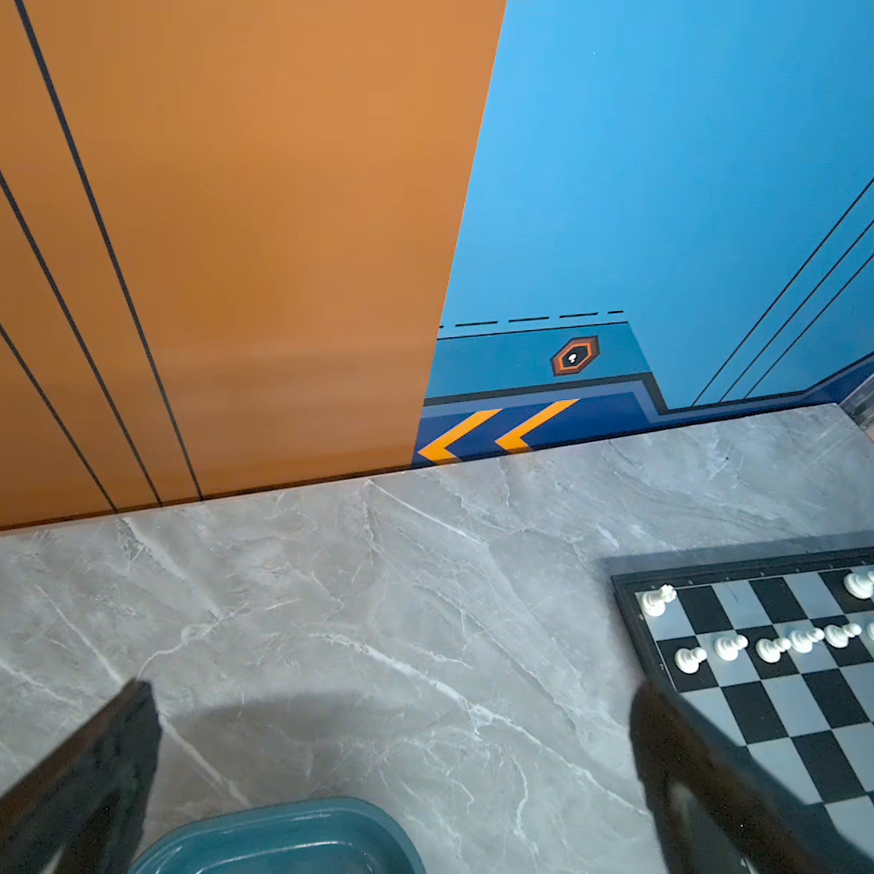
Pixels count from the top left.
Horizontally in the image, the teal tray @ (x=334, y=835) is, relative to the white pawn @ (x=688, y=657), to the left.
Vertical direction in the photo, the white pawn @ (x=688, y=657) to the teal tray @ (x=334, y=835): down.
